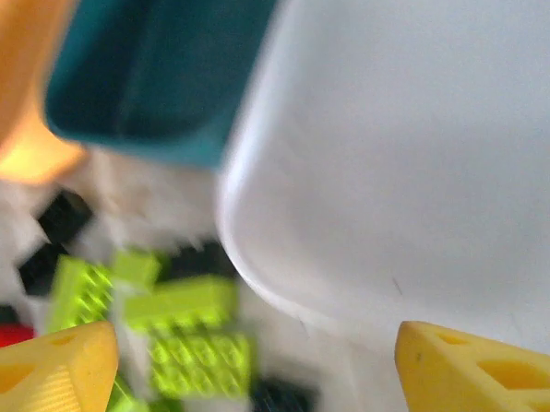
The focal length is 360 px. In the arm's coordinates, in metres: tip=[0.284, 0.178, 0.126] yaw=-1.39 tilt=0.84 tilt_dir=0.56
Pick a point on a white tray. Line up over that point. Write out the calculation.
White tray: at (385, 194)
Going straight down, the gripper lands at: (339, 328)
Offset right in the picture: about 0.032 m
Offset up in the picture: about 0.073 m
Picture right, in the arm's axes = (cos(yaw), sin(yaw)) = (cos(-1.39), sin(-1.39)) = (0.180, -0.984)
Picture up, in the arm's axes = (-sin(yaw), cos(yaw)) = (0.984, 0.180)
Move = offset right * picture right + offset up * picture up = 0.032 * (0.180, -0.984) + 0.073 * (0.984, 0.180) = (0.078, -0.018) m
Goal = tip + move = (0.284, 0.178) + (0.078, -0.018) = (0.362, 0.160) m
Distance to move = sqrt(0.078^2 + (-0.018)^2) = 0.080 m
Already lined up (within 0.02 m)? 0.080 >= 0.02, so no
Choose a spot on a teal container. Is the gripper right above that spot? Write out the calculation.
Teal container: at (155, 63)
Going straight down, the gripper lands at: (339, 328)
Offset right in the picture: about -0.136 m
Offset up in the picture: about 0.212 m
Picture right, in the arm's axes = (cos(yaw), sin(yaw)) = (cos(-1.39), sin(-1.39)) = (0.180, -0.984)
Picture up, in the arm's axes = (-sin(yaw), cos(yaw)) = (0.984, 0.180)
Move = offset right * picture right + offset up * picture up = -0.136 * (0.180, -0.984) + 0.212 * (0.984, 0.180) = (0.184, 0.172) m
Goal = tip + move = (0.284, 0.178) + (0.184, 0.172) = (0.468, 0.350) m
Distance to move = sqrt(0.184^2 + 0.172^2) = 0.252 m
Lined up (within 0.02 m)? 0.252 >= 0.02, so no
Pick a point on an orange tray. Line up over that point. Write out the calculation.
Orange tray: at (13, 18)
Going straight down, the gripper lands at: (339, 328)
Offset right in the picture: about -0.306 m
Offset up in the picture: about 0.305 m
Picture right, in the arm's axes = (cos(yaw), sin(yaw)) = (cos(-1.39), sin(-1.39)) = (0.180, -0.984)
Picture up, in the arm's axes = (-sin(yaw), cos(yaw)) = (0.984, 0.180)
Move = offset right * picture right + offset up * picture up = -0.306 * (0.180, -0.984) + 0.305 * (0.984, 0.180) = (0.245, 0.356) m
Goal = tip + move = (0.284, 0.178) + (0.245, 0.356) = (0.529, 0.534) m
Distance to move = sqrt(0.245^2 + 0.356^2) = 0.432 m
Already lined up (within 0.02 m)? 0.432 >= 0.02, so no
